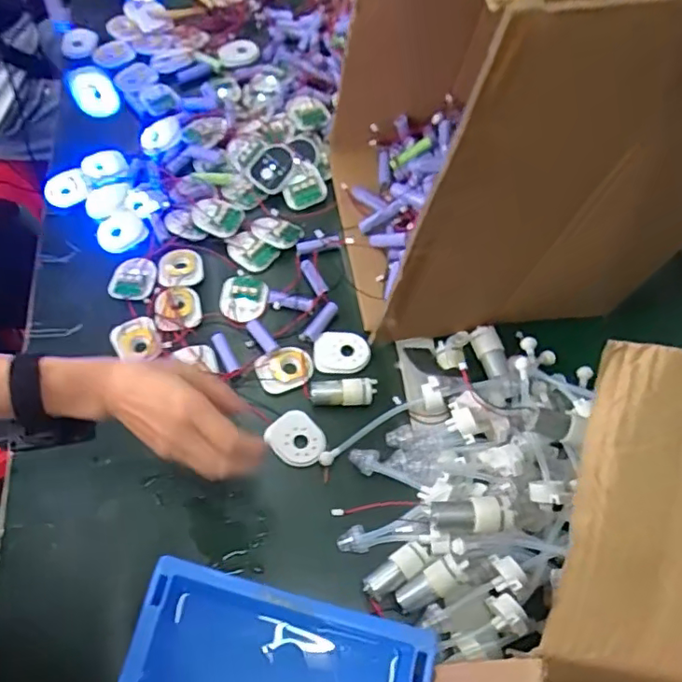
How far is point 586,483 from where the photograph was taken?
0.321 meters

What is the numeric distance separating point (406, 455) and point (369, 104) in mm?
413

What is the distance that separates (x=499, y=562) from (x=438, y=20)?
532mm

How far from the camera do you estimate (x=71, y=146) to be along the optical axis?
1.212 metres

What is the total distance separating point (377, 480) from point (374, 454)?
0.026 metres

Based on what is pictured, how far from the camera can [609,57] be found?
357mm

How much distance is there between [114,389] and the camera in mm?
409

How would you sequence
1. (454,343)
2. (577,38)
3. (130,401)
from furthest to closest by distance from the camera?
1. (454,343)
2. (130,401)
3. (577,38)

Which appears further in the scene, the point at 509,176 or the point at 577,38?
the point at 509,176

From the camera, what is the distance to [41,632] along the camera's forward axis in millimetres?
448

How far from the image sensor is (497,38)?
1.050 feet

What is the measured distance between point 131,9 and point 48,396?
2.557ft

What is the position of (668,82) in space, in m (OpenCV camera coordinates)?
(0.194, -0.151, 0.392)

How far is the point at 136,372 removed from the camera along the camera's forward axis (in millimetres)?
406

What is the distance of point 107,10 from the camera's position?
95.6 cm

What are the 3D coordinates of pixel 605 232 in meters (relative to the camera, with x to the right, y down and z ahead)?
(0.217, -0.084, 0.513)

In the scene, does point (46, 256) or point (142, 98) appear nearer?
point (46, 256)

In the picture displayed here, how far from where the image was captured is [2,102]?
3.255 feet

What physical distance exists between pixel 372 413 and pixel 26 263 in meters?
0.667

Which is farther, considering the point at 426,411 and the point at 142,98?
the point at 142,98

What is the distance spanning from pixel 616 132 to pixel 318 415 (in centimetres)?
33.0

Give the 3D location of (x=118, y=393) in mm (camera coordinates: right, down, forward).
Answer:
(-175, 42, 410)

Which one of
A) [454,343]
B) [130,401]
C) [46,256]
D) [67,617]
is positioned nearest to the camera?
[130,401]
